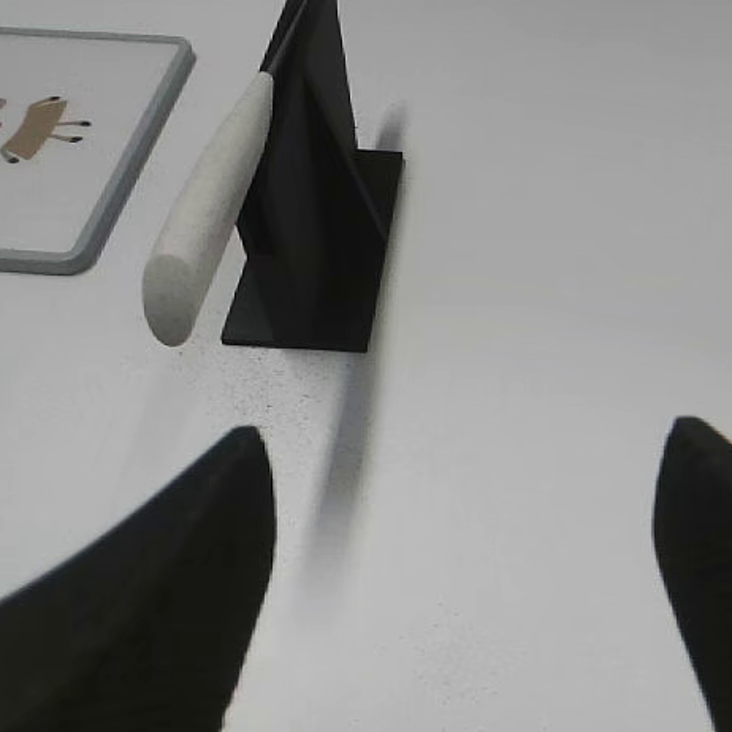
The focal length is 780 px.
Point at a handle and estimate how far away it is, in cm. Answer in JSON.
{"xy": [211, 202], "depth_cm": 27.5}
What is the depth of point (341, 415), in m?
0.391
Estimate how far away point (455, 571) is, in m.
0.344
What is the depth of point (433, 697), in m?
0.314
